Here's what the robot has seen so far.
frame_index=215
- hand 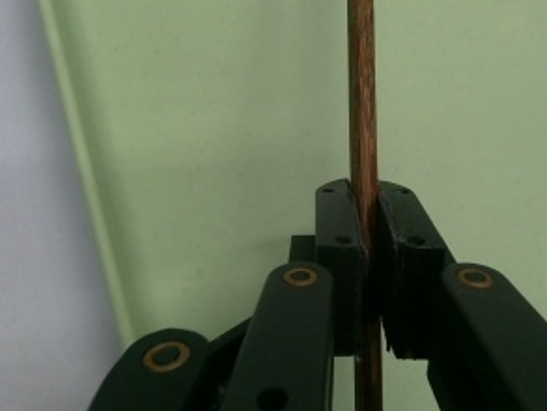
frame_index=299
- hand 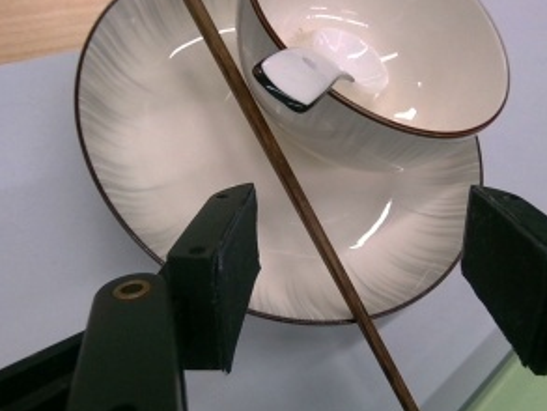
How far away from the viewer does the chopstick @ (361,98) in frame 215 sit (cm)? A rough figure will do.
The distance from the camera to the chopstick @ (361,98) in frame 215 is 10 cm.
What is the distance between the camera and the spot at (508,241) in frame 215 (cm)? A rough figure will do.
The camera sees the spot at (508,241) in frame 215 at a depth of 14 cm.
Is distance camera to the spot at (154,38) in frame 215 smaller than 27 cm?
yes
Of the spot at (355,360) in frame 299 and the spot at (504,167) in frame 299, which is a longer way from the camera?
Comparing the spot at (504,167) in frame 299 and the spot at (355,360) in frame 299, the more distant object is the spot at (504,167) in frame 299.
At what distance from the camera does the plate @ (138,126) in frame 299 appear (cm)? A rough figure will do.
From where the picture was taken, the plate @ (138,126) in frame 299 is about 18 cm away.
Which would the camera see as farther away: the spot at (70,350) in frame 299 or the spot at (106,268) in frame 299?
Comparing the spot at (106,268) in frame 299 and the spot at (70,350) in frame 299, the more distant object is the spot at (106,268) in frame 299.
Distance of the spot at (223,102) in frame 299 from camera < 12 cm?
no
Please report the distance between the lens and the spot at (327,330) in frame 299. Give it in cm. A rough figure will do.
In camera coordinates, the spot at (327,330) in frame 299 has a depth of 17 cm.
